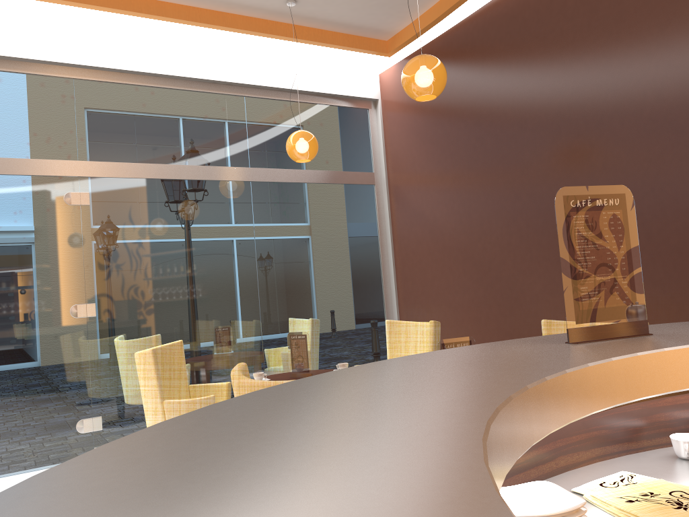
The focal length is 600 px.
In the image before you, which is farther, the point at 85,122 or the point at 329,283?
the point at 329,283

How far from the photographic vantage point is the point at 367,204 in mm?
6893

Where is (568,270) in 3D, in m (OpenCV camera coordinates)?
(0.59, 0.03, 1.57)

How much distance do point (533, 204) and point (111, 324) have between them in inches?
152

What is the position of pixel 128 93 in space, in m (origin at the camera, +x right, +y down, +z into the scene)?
(-2.04, -1.56, 5.63)

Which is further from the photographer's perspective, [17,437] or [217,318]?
[217,318]

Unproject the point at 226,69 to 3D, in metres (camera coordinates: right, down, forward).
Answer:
(-1.20, -1.93, 6.07)

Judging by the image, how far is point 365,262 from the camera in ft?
22.3

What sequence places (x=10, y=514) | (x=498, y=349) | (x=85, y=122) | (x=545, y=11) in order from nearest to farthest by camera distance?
(x=10, y=514) < (x=498, y=349) < (x=545, y=11) < (x=85, y=122)

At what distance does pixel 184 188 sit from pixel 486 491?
5640 millimetres

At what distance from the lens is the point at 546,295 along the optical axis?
4.97 metres

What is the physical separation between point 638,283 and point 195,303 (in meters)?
4.73

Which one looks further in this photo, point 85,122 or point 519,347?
point 85,122

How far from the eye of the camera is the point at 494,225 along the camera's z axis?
5.49 meters

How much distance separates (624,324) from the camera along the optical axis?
161 centimetres

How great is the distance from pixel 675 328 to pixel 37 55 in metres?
5.38

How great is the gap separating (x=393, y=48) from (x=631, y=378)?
19.0 feet

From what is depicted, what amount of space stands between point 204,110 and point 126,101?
2.48 feet

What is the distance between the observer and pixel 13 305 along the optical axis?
5003 millimetres

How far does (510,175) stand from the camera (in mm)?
5282

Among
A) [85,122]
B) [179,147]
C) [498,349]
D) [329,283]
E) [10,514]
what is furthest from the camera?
[329,283]

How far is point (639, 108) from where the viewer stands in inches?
159

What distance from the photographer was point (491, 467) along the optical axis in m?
0.72
